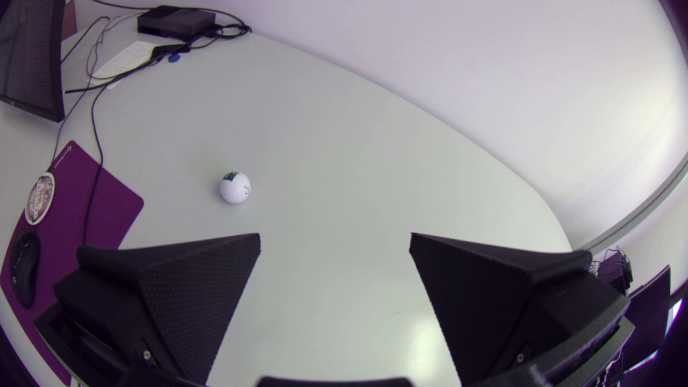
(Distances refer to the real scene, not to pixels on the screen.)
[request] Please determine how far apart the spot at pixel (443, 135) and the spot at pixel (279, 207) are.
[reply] 19.6in
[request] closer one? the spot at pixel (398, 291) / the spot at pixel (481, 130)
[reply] the spot at pixel (398, 291)
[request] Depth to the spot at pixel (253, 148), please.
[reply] 15.4in
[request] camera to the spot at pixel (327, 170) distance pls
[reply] 16.4in
